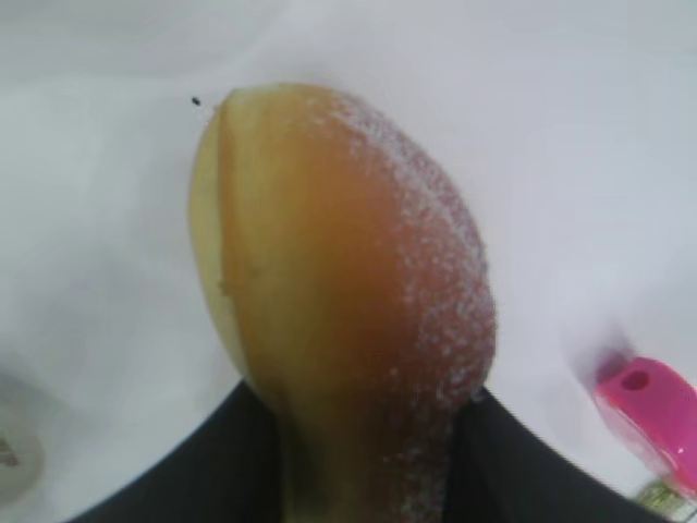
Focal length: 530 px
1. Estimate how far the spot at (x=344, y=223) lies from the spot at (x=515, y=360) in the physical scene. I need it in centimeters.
10.3
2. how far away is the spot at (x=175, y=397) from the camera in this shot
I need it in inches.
5.6
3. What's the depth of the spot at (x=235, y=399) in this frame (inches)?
3.7
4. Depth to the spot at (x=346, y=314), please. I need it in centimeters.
8.2
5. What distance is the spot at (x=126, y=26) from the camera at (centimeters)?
11.9
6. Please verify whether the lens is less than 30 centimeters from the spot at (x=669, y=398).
Yes
